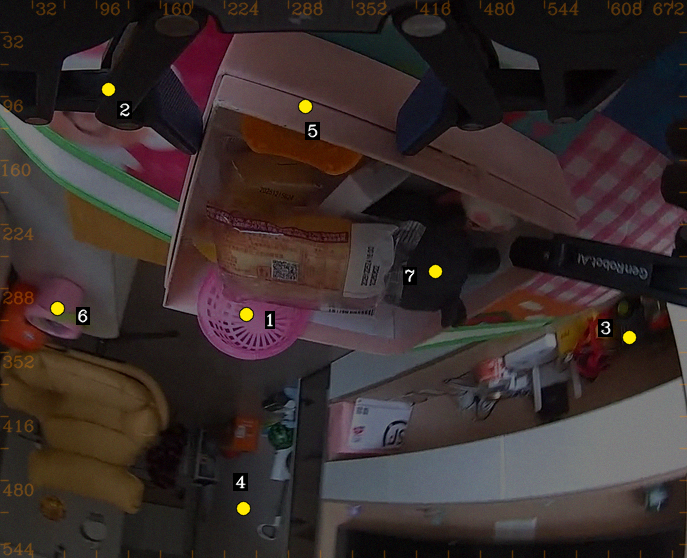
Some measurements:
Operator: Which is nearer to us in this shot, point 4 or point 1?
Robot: point 1
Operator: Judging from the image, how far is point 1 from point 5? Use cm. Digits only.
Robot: 17.1
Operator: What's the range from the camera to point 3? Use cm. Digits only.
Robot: 94.5
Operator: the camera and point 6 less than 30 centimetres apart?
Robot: no
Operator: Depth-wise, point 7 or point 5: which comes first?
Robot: point 5
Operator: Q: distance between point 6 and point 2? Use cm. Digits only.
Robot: 73.3
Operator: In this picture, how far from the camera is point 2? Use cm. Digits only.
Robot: 6.8
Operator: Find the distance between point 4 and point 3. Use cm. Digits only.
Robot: 395.9
